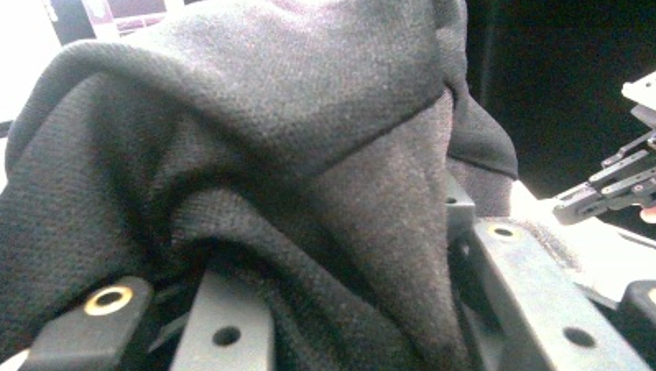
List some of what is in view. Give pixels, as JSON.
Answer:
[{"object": "black garment", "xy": [255, 138]}]

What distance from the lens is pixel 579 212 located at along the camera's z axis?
345 mm

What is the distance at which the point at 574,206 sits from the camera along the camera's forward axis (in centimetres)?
34.8

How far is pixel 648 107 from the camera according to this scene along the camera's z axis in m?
0.281

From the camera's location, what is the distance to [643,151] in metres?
0.305
